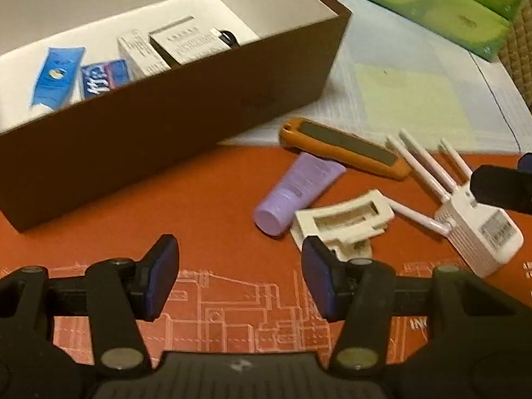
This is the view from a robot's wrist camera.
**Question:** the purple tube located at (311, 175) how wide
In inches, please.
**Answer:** About 1.3 inches, judging by the image.

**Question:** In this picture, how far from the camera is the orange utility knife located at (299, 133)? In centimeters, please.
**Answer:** Roughly 37.8 centimeters from the viewpoint.

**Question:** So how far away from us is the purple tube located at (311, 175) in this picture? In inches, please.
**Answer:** Around 14.1 inches.

